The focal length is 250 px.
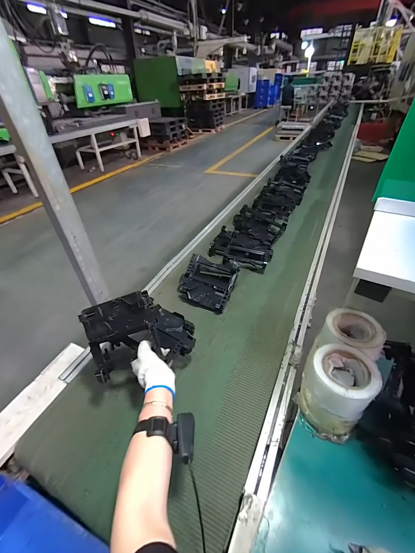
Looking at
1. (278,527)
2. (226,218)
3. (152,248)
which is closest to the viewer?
(278,527)

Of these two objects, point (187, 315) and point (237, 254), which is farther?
point (237, 254)

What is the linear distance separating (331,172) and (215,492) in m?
1.923

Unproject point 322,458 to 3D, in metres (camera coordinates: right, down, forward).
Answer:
(0.226, 0.359, 0.488)

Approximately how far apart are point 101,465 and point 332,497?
18.13 inches

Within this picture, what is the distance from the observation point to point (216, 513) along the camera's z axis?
45.4 cm

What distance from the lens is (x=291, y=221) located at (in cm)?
125.9

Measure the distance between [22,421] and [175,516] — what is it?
436 mm

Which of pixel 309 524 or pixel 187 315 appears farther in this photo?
pixel 187 315

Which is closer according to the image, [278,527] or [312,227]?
[278,527]

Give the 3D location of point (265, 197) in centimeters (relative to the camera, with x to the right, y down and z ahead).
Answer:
(31.2, -43.0, 134.0)

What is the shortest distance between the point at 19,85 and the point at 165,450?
69.2cm

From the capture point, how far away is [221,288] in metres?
0.811

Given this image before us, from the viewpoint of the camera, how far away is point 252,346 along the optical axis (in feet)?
2.349

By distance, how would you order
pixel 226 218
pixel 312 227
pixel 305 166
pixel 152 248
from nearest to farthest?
1. pixel 312 227
2. pixel 226 218
3. pixel 305 166
4. pixel 152 248

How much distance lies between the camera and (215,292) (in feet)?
2.683

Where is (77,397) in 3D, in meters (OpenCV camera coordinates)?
(-0.335, 0.312, 0.640)

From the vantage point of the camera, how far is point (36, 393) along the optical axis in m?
0.663

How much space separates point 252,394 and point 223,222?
891 mm

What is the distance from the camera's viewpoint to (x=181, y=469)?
1.664ft

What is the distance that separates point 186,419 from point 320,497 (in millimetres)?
279

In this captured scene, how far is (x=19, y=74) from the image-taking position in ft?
1.482

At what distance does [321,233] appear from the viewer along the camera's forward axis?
1.154 meters
